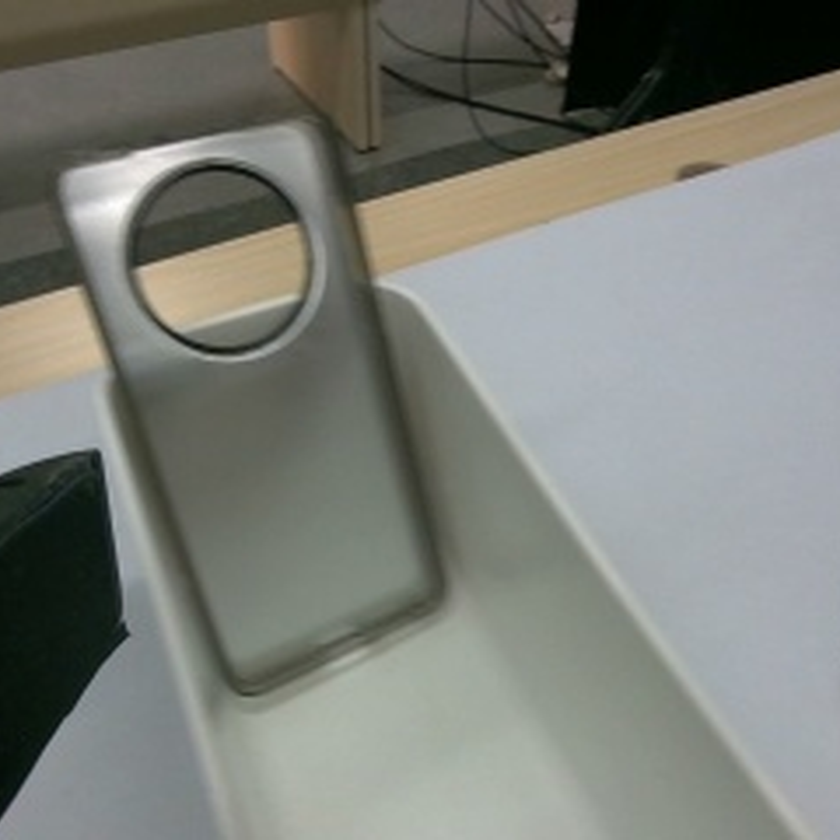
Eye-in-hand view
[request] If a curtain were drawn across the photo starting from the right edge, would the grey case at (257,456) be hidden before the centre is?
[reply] no
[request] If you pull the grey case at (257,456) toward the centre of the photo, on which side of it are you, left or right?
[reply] right
